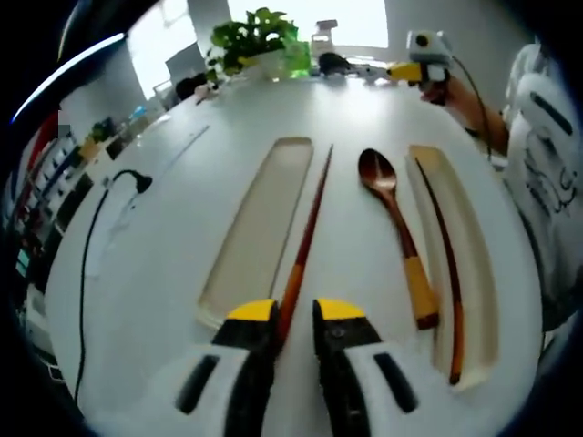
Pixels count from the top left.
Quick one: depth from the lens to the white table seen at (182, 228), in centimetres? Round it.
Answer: 18
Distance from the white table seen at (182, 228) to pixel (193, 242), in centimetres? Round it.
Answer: 3
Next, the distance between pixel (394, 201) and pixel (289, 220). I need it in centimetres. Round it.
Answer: 10
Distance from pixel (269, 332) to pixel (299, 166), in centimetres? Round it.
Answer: 18
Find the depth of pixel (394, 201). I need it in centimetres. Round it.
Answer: 16
